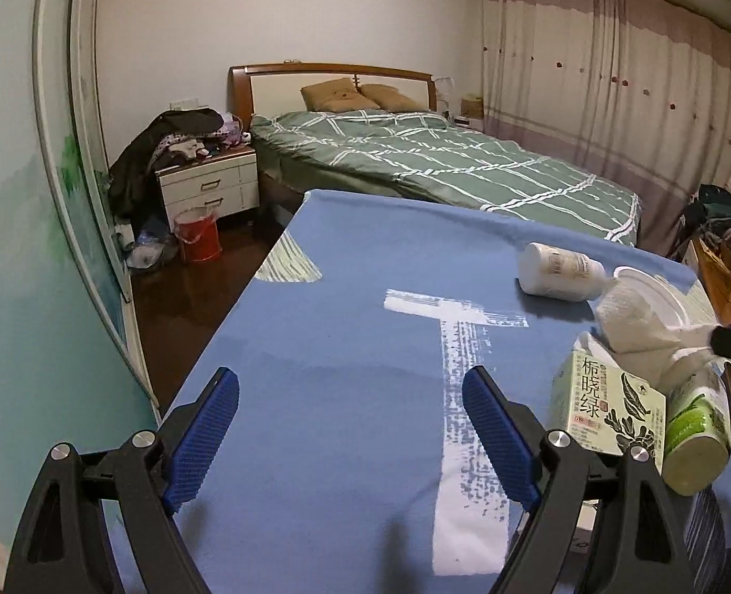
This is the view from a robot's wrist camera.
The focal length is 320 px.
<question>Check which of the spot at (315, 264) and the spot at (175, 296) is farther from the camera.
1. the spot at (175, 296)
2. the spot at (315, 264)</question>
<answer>1</answer>
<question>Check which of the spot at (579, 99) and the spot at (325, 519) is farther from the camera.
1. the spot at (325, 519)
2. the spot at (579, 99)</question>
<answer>2</answer>
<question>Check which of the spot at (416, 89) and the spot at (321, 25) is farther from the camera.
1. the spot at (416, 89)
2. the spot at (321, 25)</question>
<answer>1</answer>
